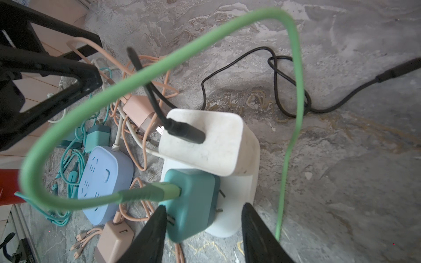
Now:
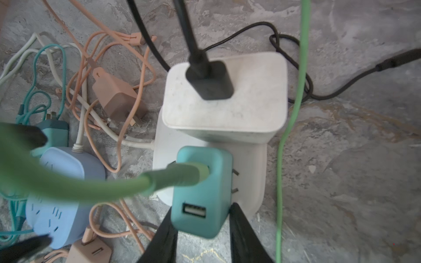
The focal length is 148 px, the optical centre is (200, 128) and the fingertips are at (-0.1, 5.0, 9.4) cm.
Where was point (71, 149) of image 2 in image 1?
[111, 148]
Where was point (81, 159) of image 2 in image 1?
[117, 157]
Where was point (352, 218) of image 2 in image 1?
[348, 227]
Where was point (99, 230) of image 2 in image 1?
[125, 214]
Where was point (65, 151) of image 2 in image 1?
[106, 149]
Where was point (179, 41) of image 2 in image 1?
[195, 61]
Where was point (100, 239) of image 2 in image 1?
[126, 223]
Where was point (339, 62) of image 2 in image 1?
[339, 74]
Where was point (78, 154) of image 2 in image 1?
[115, 152]
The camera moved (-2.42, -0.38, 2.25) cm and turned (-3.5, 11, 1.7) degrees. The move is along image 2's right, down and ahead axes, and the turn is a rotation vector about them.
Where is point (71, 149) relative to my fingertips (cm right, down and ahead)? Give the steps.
In image 1: (111, 148)
Lens distortion: small
Corrected for the turn = (111, 148) rotated by (3.5, -11, -1.7) degrees = (68, 145)
Disparity in y = 145 - 149 = -4 px, too small to triangulate
Estimated depth ~ 20.3 cm
Right of the camera ~ -17.7 cm
Down from the camera ~ 2.7 cm
Offset = (right, down, depth) - fingertips = (-17.7, 2.7, 20.3) - (-0.1, 5.0, 9.4) = (-17.6, -2.3, 10.9) cm
Between the fingers? no
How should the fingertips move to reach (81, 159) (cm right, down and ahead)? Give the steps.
In image 1: (117, 157)
Lens distortion: small
Corrected for the turn = (117, 157) rotated by (3.5, -11, -1.7) degrees = (77, 154)
Disparity in y = 154 - 159 = -5 px, too small to triangulate
Estimated depth ~ 18.4 cm
Right of the camera ~ -14.8 cm
Down from the camera ~ 3.6 cm
Offset = (right, down, depth) - fingertips = (-14.8, 3.6, 18.4) - (-0.1, 5.0, 9.4) = (-14.7, -1.4, 9.0) cm
Between the fingers? no
